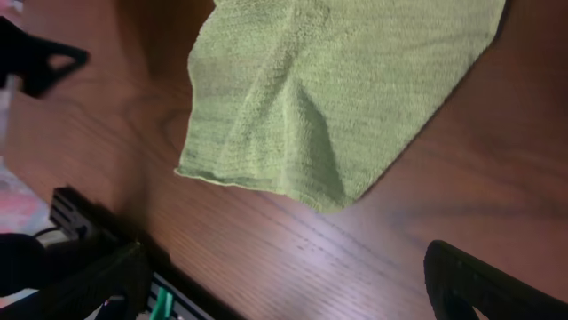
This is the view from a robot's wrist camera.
* **distance from camera to the spot at (335, 189):** 244 mm
* **the spot at (190, 262) camera distance:** 345 mm
* **Euclidean distance the spot at (272, 67) to the spot at (398, 61):** 118 mm
* **depth to the spot at (490, 113):** 193 mm
* **the spot at (398, 61) distance from viewpoint:** 223 mm
* **the spot at (226, 63) z distance from camera:** 318 mm
